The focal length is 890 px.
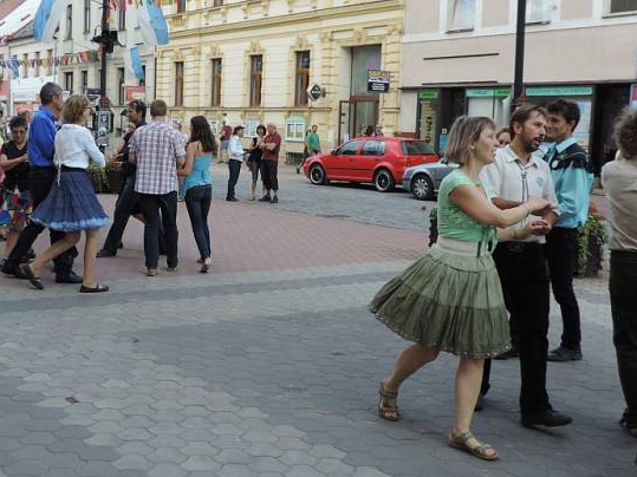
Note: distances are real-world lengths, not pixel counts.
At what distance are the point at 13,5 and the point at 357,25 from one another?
49.3m

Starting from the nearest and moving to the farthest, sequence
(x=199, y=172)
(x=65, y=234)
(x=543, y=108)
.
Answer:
(x=543, y=108), (x=65, y=234), (x=199, y=172)

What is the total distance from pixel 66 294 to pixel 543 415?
471 cm

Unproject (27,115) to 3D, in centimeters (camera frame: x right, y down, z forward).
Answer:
(-328, -140, 1009)

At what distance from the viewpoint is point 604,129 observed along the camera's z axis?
22894 millimetres

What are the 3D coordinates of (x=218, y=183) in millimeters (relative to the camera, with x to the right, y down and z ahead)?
(-2764, -1514, 24491)

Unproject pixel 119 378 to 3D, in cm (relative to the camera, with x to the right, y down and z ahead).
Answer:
(-118, 83, 530)

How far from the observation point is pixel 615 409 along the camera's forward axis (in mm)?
5176

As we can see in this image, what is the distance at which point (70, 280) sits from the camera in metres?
8.40

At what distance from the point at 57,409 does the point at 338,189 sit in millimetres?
19535

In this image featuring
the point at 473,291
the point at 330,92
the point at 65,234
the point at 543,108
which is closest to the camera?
the point at 473,291

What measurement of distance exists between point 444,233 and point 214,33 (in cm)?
3585

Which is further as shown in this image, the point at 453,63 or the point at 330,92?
the point at 330,92

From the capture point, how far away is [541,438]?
4.59 m

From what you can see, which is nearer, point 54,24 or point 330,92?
point 54,24

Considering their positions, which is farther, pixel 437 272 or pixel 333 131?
pixel 333 131

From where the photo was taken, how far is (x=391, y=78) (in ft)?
95.6

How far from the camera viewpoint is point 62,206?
25.5ft

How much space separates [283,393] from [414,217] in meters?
11.7

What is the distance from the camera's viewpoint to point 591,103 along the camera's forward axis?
74.6 ft

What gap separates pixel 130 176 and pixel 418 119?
19.5 metres

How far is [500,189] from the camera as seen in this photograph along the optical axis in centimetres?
472

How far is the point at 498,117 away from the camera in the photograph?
2566 cm
